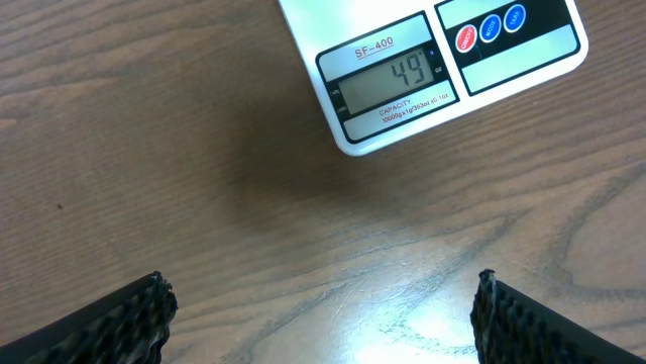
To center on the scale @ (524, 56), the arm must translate right.
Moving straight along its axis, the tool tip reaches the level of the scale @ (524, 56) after 12.4 cm.
